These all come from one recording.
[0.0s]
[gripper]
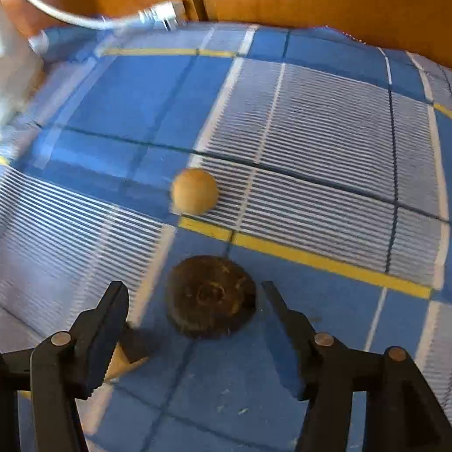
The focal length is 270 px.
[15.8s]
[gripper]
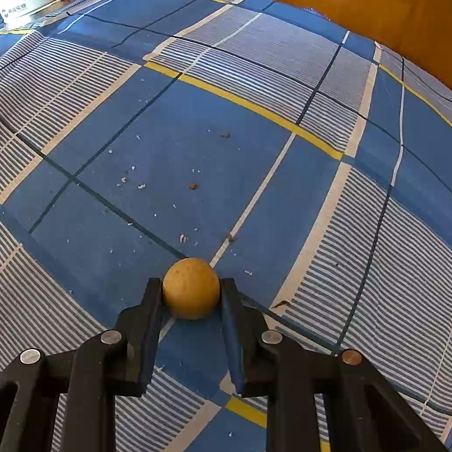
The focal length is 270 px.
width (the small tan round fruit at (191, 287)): 24 millimetres
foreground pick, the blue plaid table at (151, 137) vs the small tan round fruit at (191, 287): the small tan round fruit
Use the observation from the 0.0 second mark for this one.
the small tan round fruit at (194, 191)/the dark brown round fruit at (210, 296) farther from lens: the small tan round fruit
